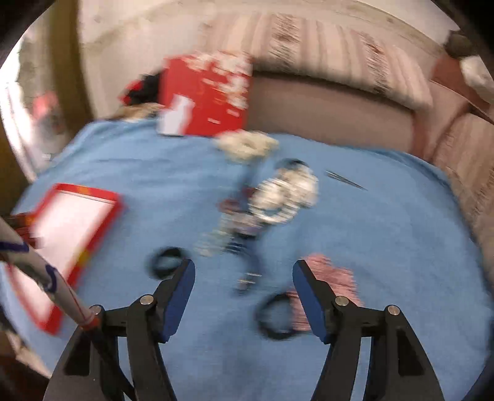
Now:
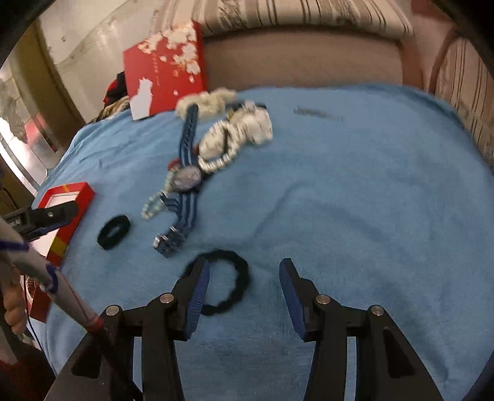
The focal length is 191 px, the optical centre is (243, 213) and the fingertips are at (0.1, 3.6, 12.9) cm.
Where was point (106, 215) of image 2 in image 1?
[148, 239]
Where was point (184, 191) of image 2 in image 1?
[243, 235]
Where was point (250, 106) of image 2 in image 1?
[306, 171]
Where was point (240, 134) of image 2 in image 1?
[299, 198]
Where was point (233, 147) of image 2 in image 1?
[294, 207]
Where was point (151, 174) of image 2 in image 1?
[198, 206]
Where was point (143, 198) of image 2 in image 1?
[196, 232]
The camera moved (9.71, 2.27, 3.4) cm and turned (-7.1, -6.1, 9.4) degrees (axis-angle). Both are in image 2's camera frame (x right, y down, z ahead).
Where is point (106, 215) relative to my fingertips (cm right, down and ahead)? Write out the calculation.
In image 1: (148, 239)
Lens distortion: too large to triangulate
Estimated depth ≈ 22.6 cm
Right of the camera ≈ -20.0 cm
Down from the camera ≈ 0.3 cm
Offset = (right, down, depth) - fingertips = (-20.0, 0.3, 22.6) - (0.1, 3.6, 12.9) = (-20.1, -3.3, 9.7) cm
Between the fingers? no
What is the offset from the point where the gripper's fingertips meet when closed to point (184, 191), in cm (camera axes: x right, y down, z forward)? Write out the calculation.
In image 1: (243, 235)
Lens distortion: small
Without the rotation = (243, 235) rotated by (7.1, 6.1, -9.4) degrees = (265, 209)
Shift in x = 265 - 184 = 81 px
Pixels from centre = 265 - 243 = 22 px
Depth = (focal length · move right - pixels from centre · move ahead) / shift = (191 · 9.71 - 22 · 3.4) / 81 = (1854.61 - 74.8) / 81 = 1779.81 / 81 = 22.0 cm
Right of the camera ≈ -7.1 cm
Down from the camera ≈ -2.6 cm
Offset = (right, down, depth) - fingertips = (-7.1, -2.6, 22.0) - (0.1, 3.6, 12.9) = (-7.2, -6.2, 9.1) cm
Between the fingers? no
